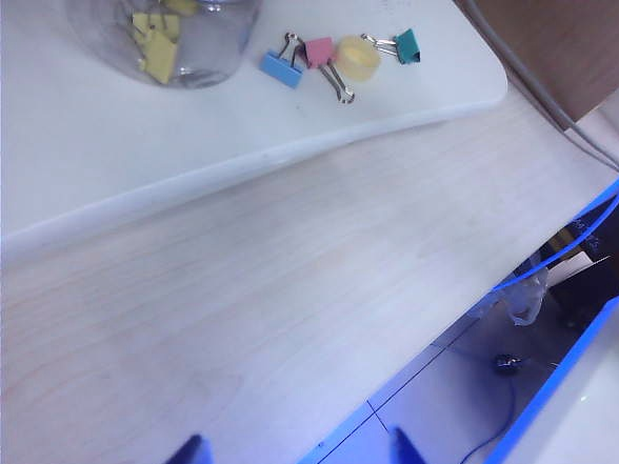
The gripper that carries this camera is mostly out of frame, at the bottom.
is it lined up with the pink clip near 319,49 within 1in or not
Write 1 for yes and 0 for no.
0

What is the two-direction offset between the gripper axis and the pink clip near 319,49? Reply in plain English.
To line the gripper up with the pink clip near 319,49 in its own frame, it should move 1.2cm left and 4.2cm up.

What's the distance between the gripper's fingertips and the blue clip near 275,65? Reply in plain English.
From the end effector fingertips to the blue clip near 275,65 it is 26.4cm.

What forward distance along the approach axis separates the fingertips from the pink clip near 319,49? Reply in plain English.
Ignoring sideways offset, the pink clip near 319,49 is ahead of the fingertips along the gripper's pointing direction by 29.1cm.

